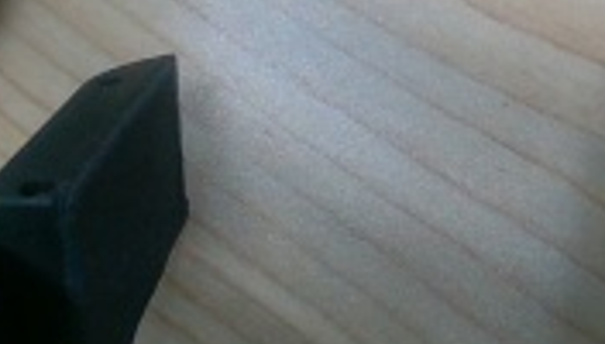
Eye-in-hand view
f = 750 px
Question: Estimate, in the real 3D scene, the distance from the spot at (427, 225) to the spot at (273, 15). Tell me briefly.
Answer: ~4.2 centimeters

Question: What depth does the camera see the spot at (551, 263) at? Tell me briefly.
Answer: Approximately 10.3 centimeters.

Question: I need to know which is nearer the camera, the spot at (122, 91) or the spot at (496, 218). Tell me briefly.
Answer: The spot at (122, 91), it seems.

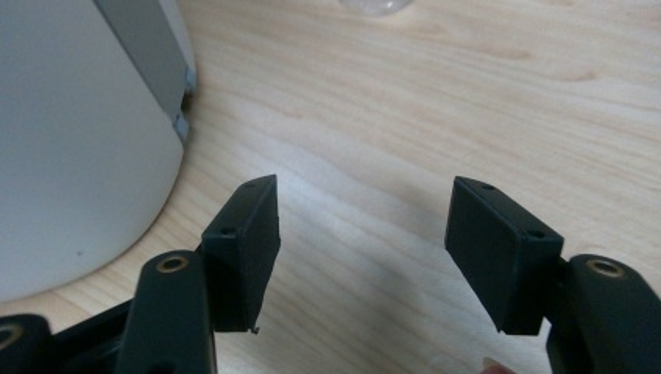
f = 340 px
Question: Estimate, in the real 3D scene, the distance from the spot at (384, 351) to the spot at (296, 151). Tell me briefly.
Answer: ~9.1 centimeters

Question: What depth does the camera see the spot at (384, 351) at? Tell me briefly.
Answer: Approximately 11.6 centimeters.

Question: I need to know which is nearer the camera, the spot at (100, 256) or the spot at (267, 47). Tell me briefly.
Answer: The spot at (100, 256), it seems.

